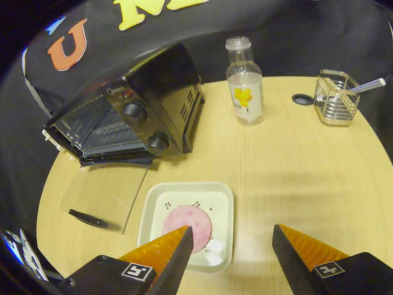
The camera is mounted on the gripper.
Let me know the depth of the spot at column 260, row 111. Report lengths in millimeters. 302 mm.
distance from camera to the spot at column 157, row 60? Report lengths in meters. Roughly 0.238 m from the viewpoint.
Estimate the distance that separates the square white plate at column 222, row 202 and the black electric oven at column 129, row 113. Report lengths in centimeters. 19.7 cm or so.
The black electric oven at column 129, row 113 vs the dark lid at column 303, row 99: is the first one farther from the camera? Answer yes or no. no
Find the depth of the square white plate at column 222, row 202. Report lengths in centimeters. I'd estimate 23.7 cm.
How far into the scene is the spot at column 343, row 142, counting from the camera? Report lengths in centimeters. The depth is 23.0 cm.
